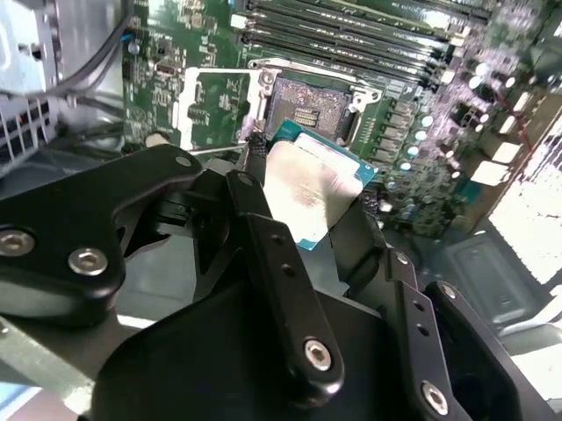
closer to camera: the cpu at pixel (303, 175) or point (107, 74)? The cpu at pixel (303, 175)
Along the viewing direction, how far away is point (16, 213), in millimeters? 62 mm
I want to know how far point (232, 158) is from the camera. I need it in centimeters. 30 cm
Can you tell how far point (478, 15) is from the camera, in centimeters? 23 cm
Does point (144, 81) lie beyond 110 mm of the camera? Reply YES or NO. YES
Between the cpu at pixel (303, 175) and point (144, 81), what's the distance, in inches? 7 in
